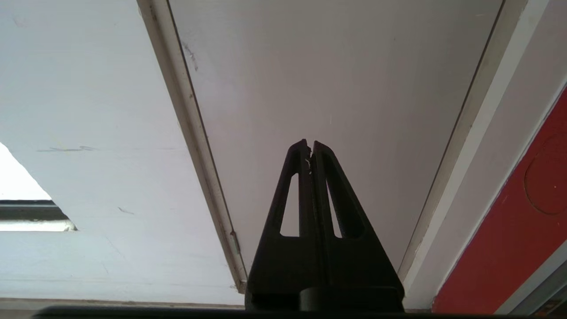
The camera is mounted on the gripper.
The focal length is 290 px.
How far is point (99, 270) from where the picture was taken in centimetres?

97 centimetres

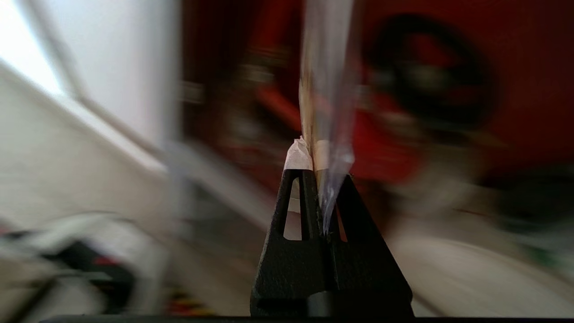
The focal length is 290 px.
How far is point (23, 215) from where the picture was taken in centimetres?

113 centimetres

